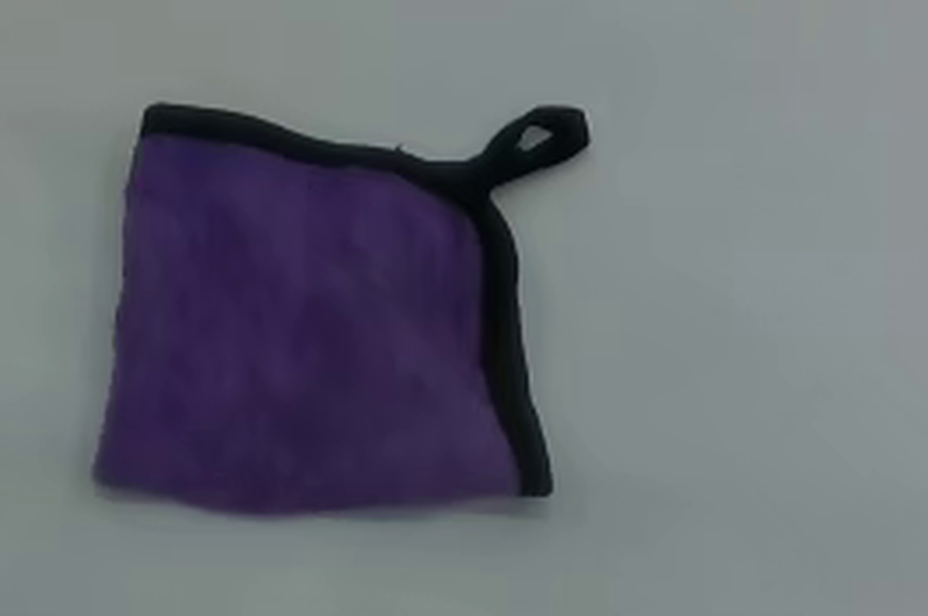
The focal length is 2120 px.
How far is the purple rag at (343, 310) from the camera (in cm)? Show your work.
Actual size ~ 10.6 cm
Edge pixels: (122, 309), (517, 312)
Size in the image = sqrt((517 - 122)**2 + (312 - 309)**2) = 395 px
Distance from the camera = focal length * actual size / size in the image = 2120 * 10.6 / 395 = 56.9 cm
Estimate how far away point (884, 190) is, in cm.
60.0
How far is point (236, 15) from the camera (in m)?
0.633
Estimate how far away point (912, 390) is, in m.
0.565
